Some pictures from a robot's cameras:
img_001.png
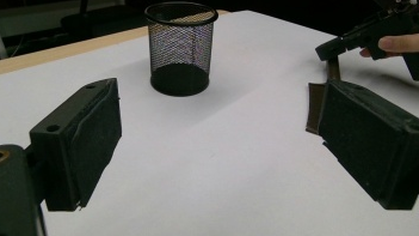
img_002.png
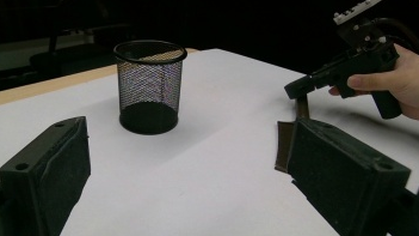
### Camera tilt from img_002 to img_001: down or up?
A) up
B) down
B

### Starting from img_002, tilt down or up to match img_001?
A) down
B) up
A

